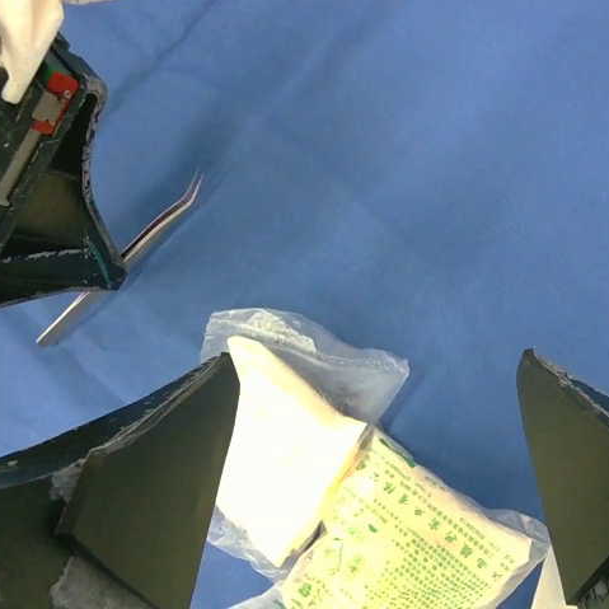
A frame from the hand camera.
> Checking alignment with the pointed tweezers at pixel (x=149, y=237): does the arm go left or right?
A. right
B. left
B
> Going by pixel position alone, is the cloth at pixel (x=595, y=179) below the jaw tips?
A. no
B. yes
A
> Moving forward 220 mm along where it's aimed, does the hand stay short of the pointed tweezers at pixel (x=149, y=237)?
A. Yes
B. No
B
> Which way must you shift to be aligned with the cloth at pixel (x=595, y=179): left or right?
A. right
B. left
A
